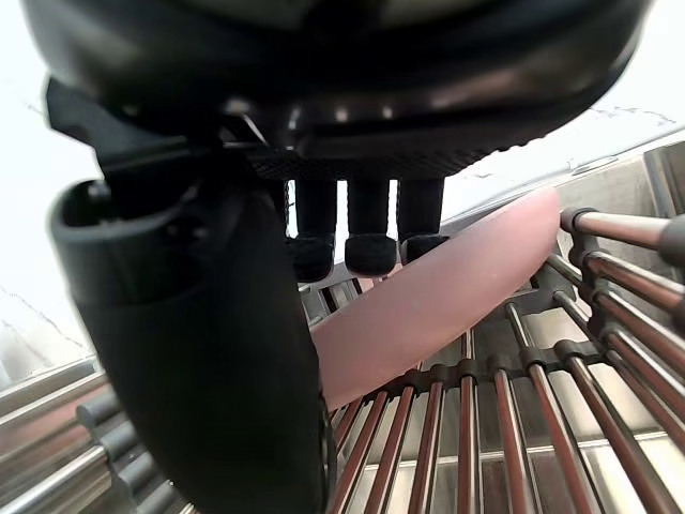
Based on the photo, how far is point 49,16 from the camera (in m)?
0.04

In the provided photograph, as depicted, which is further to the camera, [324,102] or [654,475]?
[654,475]

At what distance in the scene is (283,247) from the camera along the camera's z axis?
0.07 metres

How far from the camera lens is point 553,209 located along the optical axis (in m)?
0.12

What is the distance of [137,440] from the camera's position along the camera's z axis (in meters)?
0.15

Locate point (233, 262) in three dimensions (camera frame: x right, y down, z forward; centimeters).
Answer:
(-1.9, 0.0, 5.4)

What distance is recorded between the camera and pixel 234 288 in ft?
0.18

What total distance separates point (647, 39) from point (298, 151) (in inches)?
18.12

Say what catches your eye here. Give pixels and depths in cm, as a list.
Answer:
- plate [450,301]: 9.8 cm

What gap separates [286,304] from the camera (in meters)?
0.07

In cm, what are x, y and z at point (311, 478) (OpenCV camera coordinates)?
(-0.7, 4.7, 7.1)

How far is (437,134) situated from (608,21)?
1.09 inches

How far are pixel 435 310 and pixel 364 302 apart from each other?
21 millimetres

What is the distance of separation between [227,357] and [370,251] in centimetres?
8.2

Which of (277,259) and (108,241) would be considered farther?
(277,259)

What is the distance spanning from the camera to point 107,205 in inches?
1.84

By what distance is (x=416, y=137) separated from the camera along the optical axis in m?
0.06
